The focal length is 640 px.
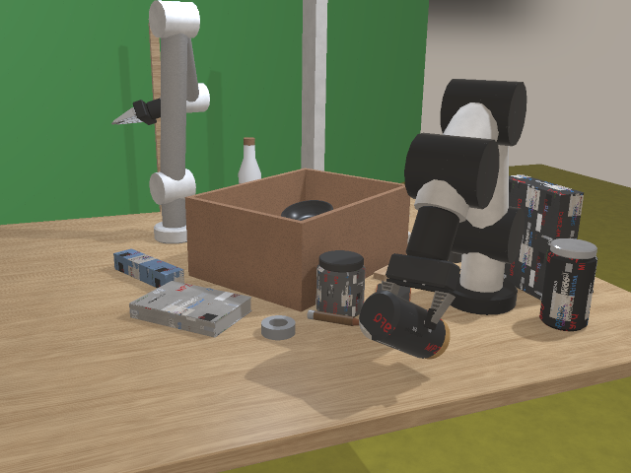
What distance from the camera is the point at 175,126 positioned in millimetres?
1466

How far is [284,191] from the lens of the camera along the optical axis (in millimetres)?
1533

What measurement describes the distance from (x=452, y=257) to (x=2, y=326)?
0.923 meters

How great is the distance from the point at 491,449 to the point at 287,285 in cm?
137.8

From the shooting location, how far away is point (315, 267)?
1183mm

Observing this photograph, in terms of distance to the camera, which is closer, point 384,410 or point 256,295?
point 384,410

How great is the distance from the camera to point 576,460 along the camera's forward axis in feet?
7.063

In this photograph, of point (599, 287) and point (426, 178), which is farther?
point (599, 287)

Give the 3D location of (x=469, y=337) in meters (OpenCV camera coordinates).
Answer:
(0.262, 0.172, 1.085)

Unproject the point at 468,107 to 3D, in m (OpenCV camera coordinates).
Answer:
(0.243, -0.204, 1.010)

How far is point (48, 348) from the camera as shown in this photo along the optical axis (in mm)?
1024

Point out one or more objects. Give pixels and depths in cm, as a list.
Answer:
- book [191,307]: 111.6 cm
- jar [401,325]: 86.4 cm
- marker [332,317]: 112.3 cm
- box [147,268]: 128.2 cm

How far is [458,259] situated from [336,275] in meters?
0.436

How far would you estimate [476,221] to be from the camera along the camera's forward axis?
1143 millimetres

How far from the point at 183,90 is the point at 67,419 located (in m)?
0.838

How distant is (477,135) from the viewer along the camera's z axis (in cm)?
96.7

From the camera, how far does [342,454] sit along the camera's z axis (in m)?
2.164

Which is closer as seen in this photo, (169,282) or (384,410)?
(384,410)
